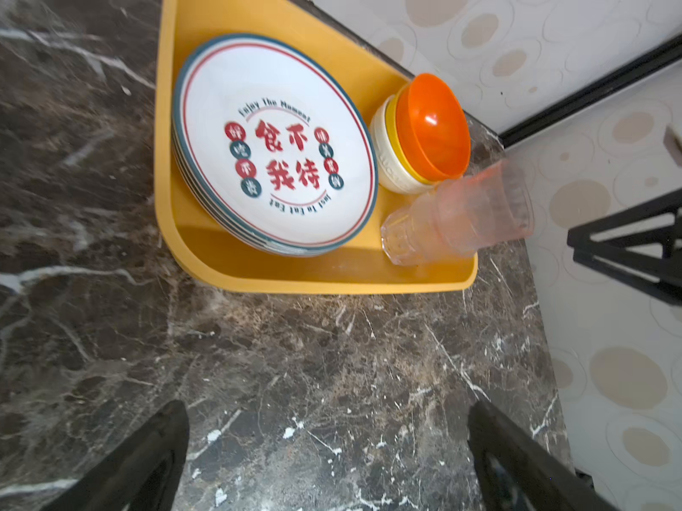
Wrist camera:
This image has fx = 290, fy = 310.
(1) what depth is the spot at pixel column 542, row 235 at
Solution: ~70.5 centimeters
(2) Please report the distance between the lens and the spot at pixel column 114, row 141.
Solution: ~21.2 centimeters
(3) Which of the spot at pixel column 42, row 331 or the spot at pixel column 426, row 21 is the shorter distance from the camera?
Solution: the spot at pixel column 42, row 331
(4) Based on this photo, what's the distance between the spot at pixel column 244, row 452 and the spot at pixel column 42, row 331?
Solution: ~15.7 centimeters
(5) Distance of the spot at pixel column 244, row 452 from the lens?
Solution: ~22.1 centimeters
